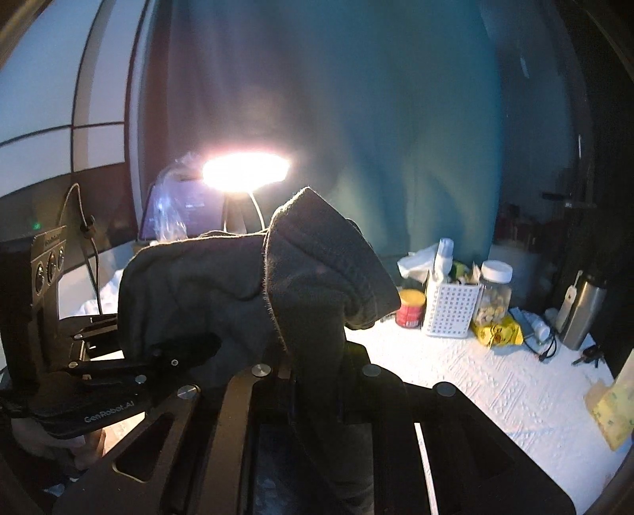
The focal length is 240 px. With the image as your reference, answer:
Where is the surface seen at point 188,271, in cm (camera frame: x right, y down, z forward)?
(-7.8, 0.6, 14.0)

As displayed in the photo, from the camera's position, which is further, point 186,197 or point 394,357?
point 186,197

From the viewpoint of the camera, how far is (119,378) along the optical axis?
0.286 ft

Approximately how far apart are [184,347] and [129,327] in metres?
0.042

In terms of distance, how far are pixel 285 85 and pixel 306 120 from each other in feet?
0.319

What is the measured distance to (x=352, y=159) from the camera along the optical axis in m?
0.432

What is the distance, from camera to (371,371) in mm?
80

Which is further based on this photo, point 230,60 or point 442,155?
point 230,60

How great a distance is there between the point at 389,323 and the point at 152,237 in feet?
1.912

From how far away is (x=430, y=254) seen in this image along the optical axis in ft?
1.434

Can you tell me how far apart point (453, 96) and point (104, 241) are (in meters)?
0.882

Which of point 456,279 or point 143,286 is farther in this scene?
point 456,279

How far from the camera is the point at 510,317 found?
0.366 meters

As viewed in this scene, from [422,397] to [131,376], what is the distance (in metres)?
0.136

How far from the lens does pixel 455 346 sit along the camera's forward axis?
1.256 feet

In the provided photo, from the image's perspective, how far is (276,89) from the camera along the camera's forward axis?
1.386 ft

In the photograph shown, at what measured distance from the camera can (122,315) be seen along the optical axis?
4.97 inches

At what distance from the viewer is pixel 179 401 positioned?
6.0cm

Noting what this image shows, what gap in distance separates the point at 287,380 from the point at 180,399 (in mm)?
38

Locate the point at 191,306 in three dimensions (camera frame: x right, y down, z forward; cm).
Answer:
(-7.8, 2.9, 14.3)

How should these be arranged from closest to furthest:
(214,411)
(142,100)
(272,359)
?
1. (214,411)
2. (272,359)
3. (142,100)

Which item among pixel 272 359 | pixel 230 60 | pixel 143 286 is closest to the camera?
pixel 272 359

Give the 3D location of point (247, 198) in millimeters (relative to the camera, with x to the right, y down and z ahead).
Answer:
(-156, -150, 562)
